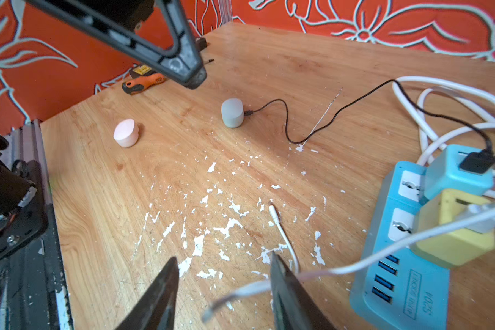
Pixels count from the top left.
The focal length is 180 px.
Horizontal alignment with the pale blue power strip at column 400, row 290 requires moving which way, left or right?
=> right
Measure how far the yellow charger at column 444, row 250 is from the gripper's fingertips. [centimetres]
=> 16.6 centimetres
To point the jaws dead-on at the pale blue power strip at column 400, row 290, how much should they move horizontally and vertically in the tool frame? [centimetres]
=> right 13.8 centimetres; down 6.3 centimetres
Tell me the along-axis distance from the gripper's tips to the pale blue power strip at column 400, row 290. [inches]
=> 1.0 inches
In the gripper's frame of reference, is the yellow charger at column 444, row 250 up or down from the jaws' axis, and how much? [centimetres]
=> down 2.8 centimetres
